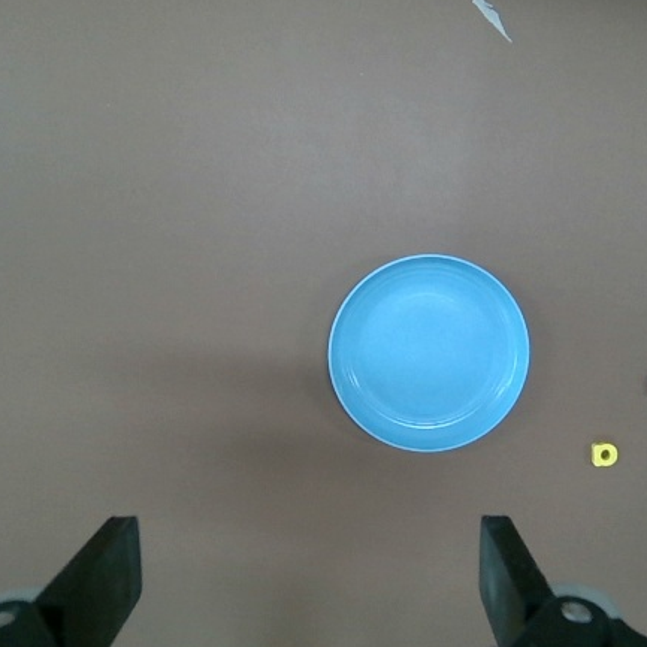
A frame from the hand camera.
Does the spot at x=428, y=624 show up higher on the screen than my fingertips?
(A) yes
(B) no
(B)
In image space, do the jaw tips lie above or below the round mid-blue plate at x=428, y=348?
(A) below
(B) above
(A)
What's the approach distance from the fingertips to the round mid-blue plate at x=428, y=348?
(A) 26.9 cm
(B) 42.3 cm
(B)
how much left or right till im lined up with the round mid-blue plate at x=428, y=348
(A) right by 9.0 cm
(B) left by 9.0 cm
(A)
